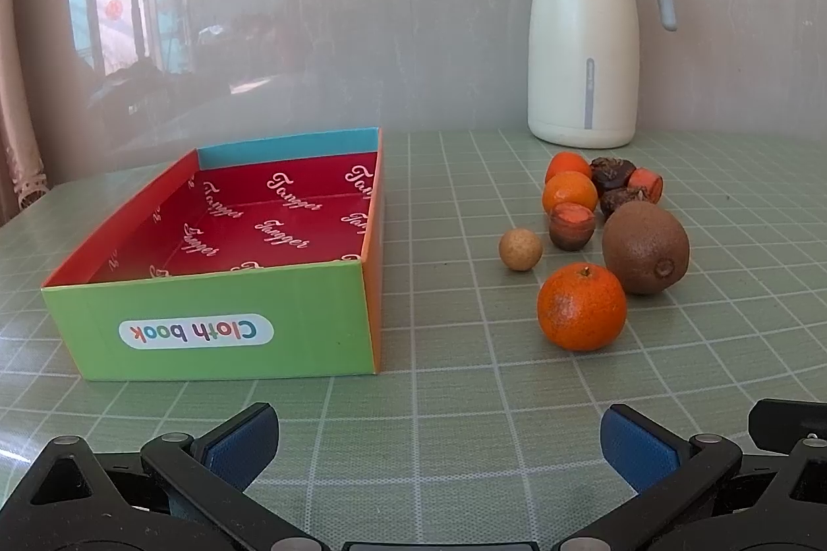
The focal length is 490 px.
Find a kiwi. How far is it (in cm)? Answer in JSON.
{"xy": [644, 240], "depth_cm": 24.2}
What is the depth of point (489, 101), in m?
0.602
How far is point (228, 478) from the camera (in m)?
0.100
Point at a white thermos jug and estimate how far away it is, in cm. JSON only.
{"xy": [582, 16], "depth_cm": 44.2}
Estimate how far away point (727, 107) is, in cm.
60.0
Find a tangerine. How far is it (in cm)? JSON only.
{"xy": [582, 308], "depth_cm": 21.0}
